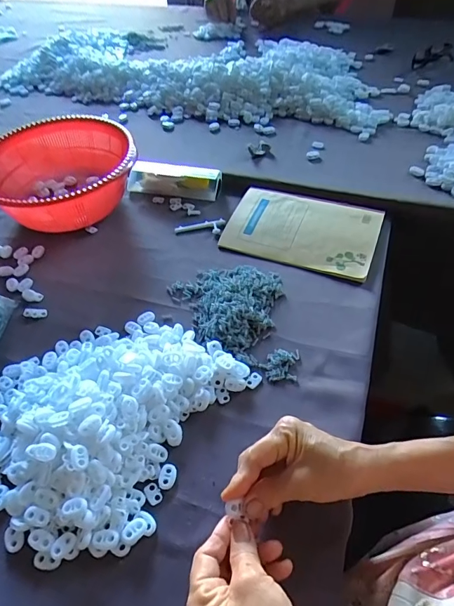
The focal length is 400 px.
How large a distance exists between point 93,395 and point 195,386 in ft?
0.333

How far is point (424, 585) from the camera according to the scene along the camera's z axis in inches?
10.50

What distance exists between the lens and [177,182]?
26.38 inches

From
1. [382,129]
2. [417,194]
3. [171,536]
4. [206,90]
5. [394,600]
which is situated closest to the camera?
[394,600]

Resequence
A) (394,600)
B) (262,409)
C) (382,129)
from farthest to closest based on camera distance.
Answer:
(382,129) → (262,409) → (394,600)

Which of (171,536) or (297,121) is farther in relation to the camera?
(297,121)

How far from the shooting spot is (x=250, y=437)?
39.2 cm

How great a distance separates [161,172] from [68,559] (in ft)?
1.801

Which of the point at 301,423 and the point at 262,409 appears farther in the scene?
the point at 262,409

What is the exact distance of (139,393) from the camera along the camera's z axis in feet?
1.279

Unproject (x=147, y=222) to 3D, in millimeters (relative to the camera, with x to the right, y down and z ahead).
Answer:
(-123, -122, 625)

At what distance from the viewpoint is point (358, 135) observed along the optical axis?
2.491 feet

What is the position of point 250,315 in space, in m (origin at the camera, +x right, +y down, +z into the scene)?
(0.028, 0.016, 0.482)

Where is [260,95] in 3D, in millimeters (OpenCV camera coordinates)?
(67, -413, 835)

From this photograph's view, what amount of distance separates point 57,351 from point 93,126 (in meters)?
0.413

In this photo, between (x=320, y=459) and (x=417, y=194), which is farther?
(x=417, y=194)

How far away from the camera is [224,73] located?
862 millimetres

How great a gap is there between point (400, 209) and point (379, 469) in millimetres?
436

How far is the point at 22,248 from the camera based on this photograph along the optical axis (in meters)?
0.600

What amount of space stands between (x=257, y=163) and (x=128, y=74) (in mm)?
450

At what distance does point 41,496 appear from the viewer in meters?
0.339

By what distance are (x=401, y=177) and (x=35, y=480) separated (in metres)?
0.689

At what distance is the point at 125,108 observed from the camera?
881 mm
